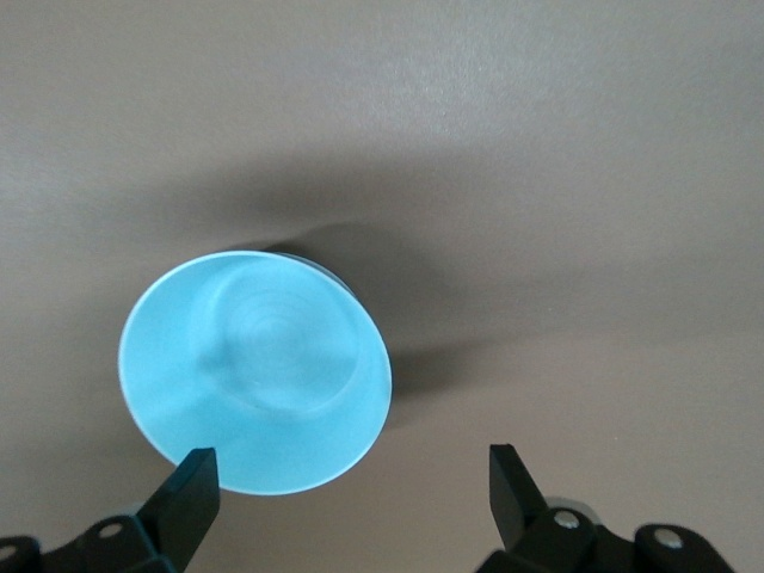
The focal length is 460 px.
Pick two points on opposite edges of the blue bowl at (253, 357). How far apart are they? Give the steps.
Real size: about 11.8 cm
Opposite edges: (245, 492), (265, 254)
Size in the image = sqrt((265 - 245)^2 + (492 - 254)^2) = 239 px
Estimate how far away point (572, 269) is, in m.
0.240
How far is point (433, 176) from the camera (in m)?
0.227
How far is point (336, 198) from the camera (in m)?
0.231
